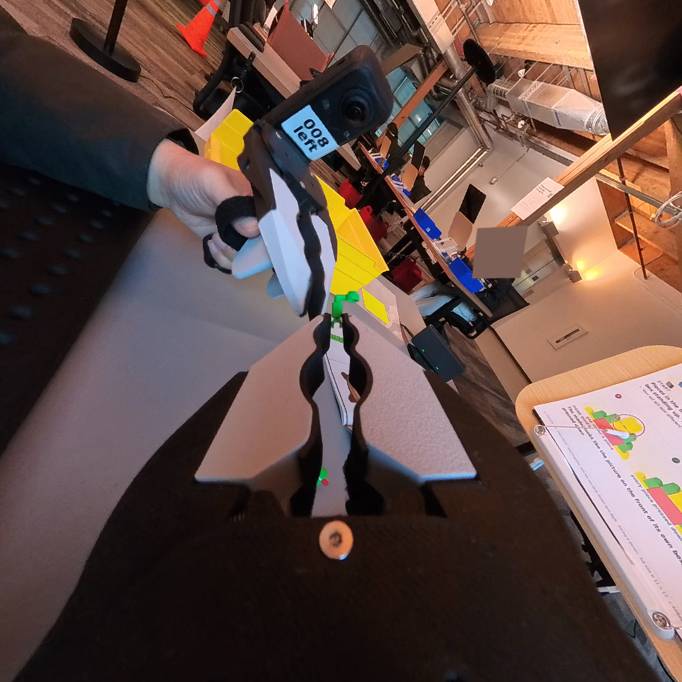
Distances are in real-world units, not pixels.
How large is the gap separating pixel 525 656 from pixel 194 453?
0.228 ft

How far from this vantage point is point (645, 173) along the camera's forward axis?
4192mm

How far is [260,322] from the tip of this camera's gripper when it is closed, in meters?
0.22

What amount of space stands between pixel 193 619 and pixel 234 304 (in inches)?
12.61

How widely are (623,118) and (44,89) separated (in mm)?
3971

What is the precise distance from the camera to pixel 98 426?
181mm

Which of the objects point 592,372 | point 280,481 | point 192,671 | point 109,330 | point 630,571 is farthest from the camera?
point 592,372

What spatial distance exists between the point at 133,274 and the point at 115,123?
117mm

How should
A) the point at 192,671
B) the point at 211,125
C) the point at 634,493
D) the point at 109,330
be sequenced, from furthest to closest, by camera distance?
the point at 211,125 > the point at 634,493 > the point at 109,330 > the point at 192,671

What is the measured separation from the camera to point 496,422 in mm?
3245

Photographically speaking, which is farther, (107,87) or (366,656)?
(107,87)

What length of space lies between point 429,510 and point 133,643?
5.2 centimetres

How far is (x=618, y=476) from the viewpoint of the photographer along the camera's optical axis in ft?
1.13

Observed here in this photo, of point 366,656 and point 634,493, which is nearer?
point 366,656

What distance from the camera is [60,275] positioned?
199 millimetres

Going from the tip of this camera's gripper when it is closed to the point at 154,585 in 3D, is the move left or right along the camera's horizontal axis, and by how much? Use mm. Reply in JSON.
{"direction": "left", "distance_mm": 28}

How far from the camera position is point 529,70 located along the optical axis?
4492mm

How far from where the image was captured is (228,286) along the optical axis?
0.34 meters

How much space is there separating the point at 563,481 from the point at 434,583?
17.02 inches

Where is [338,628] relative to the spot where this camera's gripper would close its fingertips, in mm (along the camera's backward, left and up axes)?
(112, -1, -54)

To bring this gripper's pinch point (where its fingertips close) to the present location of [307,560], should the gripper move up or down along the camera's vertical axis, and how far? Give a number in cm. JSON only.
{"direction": "down", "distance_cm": 5.0}

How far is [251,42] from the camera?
1.37m

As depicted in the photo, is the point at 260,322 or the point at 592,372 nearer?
the point at 260,322

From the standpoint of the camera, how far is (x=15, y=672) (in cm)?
11.6

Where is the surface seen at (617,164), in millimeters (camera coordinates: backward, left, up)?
(-4412, -4258, 2714)

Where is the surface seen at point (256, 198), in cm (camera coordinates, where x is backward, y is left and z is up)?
(-18.3, 5.4, 9.1)

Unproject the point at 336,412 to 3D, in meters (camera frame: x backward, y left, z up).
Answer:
(-0.345, 0.006, -0.087)
